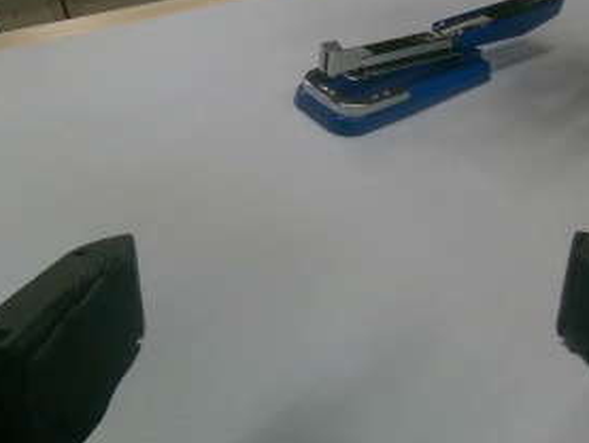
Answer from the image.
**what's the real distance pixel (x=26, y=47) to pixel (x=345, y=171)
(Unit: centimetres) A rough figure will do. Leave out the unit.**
26

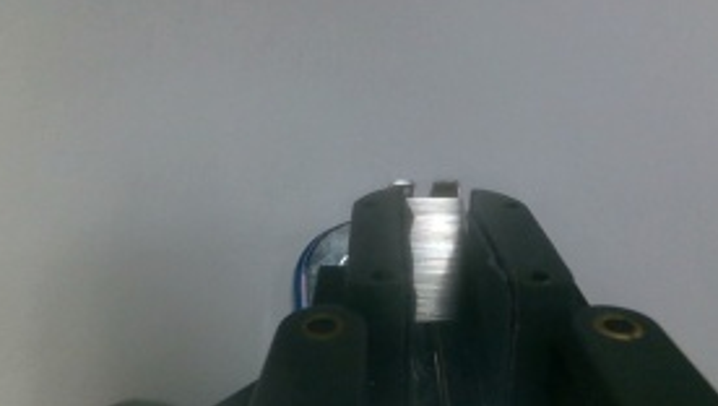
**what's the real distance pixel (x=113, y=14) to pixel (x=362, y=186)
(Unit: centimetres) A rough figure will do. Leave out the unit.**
11

